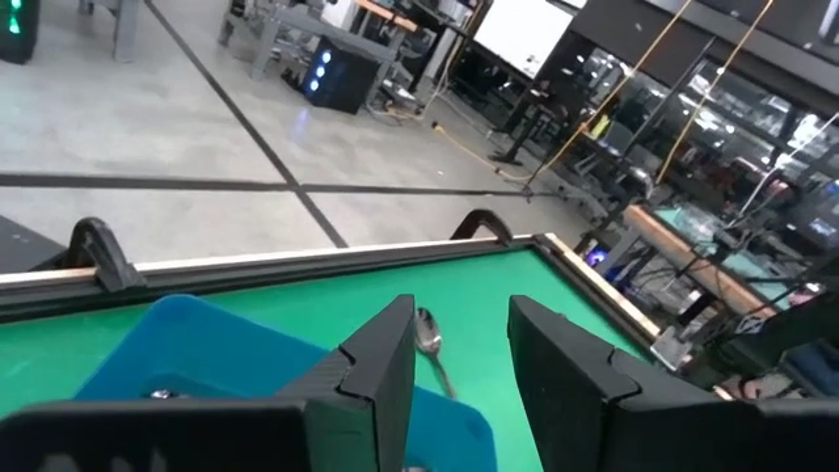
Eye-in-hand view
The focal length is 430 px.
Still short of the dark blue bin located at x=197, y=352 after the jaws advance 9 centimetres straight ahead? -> yes
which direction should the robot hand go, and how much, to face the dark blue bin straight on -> left by 16.7 centimetres, down by 11.7 centimetres
